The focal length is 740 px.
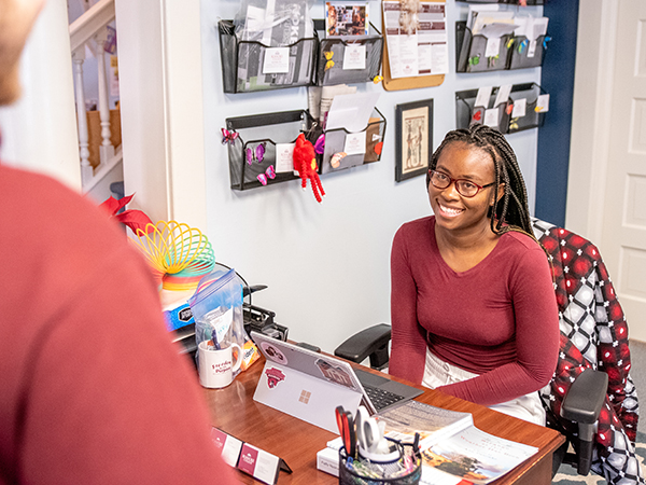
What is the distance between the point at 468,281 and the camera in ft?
6.06

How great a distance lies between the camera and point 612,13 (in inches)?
133

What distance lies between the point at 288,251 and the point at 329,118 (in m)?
0.46

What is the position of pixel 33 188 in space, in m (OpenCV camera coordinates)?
(-0.17, -0.03, 0.43)

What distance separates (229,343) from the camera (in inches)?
67.0

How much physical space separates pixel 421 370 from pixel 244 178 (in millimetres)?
755

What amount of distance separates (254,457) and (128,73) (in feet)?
3.94

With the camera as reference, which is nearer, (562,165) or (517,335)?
(517,335)

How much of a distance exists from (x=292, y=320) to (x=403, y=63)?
3.31ft

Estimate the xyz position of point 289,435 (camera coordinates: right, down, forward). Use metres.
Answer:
(-0.07, 0.38, 1.46)

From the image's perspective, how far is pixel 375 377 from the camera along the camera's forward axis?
170 cm

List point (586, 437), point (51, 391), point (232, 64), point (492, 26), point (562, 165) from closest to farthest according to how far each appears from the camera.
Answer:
point (51, 391)
point (586, 437)
point (232, 64)
point (492, 26)
point (562, 165)

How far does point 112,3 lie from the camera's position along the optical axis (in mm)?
2565

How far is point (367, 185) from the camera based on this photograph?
2.71 meters

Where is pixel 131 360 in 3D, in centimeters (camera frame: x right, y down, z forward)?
(-11, 7, 42)

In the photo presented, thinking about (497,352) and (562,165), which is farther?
(562,165)

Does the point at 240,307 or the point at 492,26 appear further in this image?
the point at 492,26

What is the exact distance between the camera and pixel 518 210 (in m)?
1.89

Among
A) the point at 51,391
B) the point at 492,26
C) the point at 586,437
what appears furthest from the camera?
the point at 492,26

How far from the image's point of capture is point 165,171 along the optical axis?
2035 mm

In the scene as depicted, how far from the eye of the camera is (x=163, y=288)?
1.86 meters

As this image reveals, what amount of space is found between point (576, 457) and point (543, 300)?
0.42m

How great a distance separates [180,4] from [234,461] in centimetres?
119
